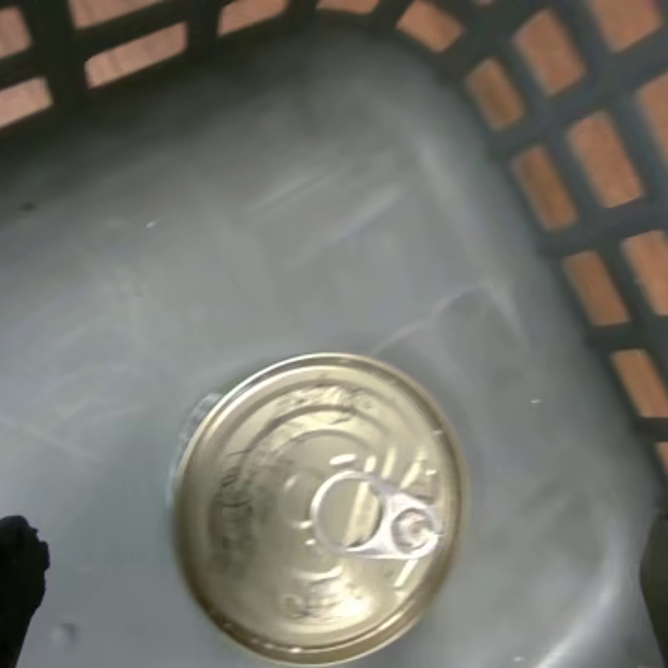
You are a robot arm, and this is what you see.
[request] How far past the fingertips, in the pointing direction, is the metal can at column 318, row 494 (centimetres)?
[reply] 7 cm
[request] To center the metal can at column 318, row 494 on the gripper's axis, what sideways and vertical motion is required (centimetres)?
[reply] 1 cm left, 5 cm down
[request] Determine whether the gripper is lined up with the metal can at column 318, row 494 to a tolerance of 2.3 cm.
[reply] Nope
